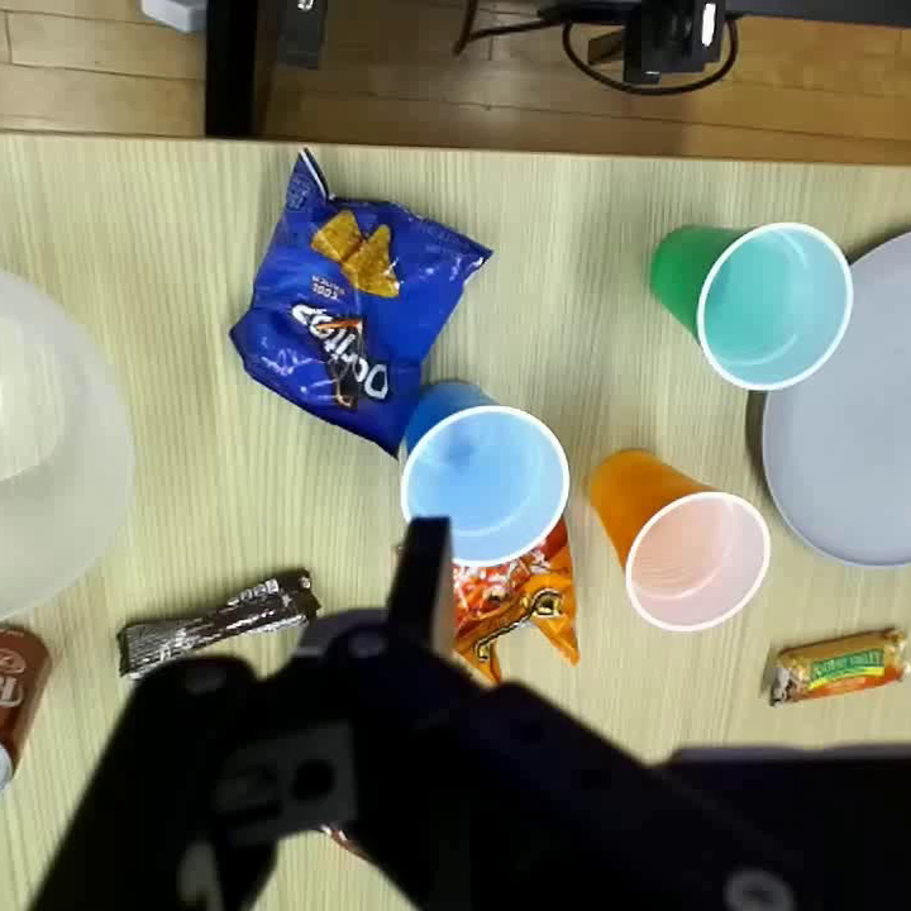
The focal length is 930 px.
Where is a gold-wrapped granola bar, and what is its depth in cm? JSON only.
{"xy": [840, 666], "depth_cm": 75.6}
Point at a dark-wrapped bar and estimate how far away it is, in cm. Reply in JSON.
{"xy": [223, 620], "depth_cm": 60.0}
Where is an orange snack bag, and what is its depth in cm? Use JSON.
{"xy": [520, 600], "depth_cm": 62.4}
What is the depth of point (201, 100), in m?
1.217
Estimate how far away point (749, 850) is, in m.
0.073
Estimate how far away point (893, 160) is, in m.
1.449
